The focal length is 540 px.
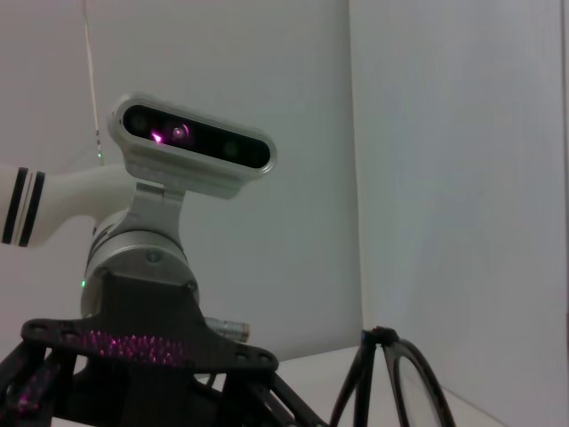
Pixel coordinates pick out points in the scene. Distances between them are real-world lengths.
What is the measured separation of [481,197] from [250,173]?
39.2 centimetres

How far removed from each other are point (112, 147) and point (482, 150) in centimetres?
44.8

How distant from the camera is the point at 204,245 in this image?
755 millimetres

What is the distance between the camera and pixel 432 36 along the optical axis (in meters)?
0.635

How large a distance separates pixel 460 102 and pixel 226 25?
0.335m

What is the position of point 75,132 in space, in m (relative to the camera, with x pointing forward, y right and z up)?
(0.678, -0.269, 0.104)

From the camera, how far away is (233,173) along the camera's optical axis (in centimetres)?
25.6

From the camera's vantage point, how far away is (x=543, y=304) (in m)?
0.512

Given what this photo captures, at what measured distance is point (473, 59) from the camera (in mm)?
575

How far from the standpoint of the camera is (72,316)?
0.694 metres

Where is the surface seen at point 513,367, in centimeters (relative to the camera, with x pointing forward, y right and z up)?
(55.7, 22.8, -15.7)

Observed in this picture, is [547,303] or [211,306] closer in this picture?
[547,303]

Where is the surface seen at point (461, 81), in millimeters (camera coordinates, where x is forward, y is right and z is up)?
(594, 188, 147)

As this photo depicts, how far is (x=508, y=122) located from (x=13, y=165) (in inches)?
22.14

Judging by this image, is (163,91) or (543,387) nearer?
(543,387)

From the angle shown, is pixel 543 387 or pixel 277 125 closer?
pixel 543 387

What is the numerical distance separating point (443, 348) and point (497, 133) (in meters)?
0.274

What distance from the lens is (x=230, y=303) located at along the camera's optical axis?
30.57 inches

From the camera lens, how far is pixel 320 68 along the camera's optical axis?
79.2 cm

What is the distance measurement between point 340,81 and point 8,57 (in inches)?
17.35

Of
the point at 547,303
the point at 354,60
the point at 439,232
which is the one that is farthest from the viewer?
the point at 354,60

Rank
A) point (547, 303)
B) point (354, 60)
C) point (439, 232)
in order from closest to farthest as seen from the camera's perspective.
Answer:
1. point (547, 303)
2. point (439, 232)
3. point (354, 60)

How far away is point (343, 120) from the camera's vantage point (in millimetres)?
814
